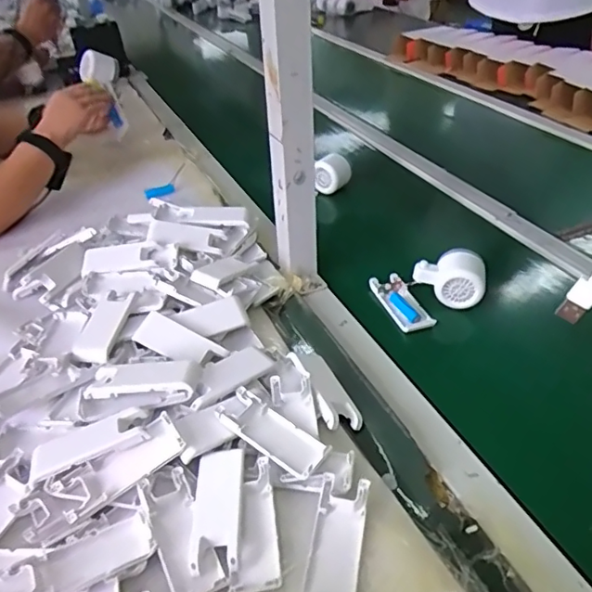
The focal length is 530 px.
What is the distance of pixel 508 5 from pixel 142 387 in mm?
1518

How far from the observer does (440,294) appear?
639 mm

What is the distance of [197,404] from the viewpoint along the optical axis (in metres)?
0.48

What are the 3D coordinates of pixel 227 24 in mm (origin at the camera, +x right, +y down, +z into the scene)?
(-304, -1212, 2350)

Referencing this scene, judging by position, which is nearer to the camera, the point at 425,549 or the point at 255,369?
the point at 425,549

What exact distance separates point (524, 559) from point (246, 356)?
30.2 centimetres

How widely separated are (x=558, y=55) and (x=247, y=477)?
4.304ft

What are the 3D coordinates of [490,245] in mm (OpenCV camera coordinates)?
(646, -168, 1750)

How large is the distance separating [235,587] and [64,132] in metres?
0.78

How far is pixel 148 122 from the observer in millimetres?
1081

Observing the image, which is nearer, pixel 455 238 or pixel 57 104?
pixel 57 104

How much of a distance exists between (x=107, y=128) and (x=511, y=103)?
0.94m

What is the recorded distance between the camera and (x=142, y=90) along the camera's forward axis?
1491 millimetres

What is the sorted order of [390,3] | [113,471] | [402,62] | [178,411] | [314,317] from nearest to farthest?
1. [113,471]
2. [178,411]
3. [314,317]
4. [402,62]
5. [390,3]

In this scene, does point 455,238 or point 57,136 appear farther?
point 455,238

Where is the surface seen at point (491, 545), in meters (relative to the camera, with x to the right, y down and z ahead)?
(0.152, 0.194, 0.411)

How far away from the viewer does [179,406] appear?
49.1 centimetres

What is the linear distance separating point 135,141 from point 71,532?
2.691ft

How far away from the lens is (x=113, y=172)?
1.02 metres

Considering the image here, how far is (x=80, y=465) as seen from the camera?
436 mm

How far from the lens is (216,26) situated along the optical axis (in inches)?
93.04

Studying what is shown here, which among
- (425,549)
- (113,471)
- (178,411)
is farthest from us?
(178,411)

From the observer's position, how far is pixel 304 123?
583 millimetres
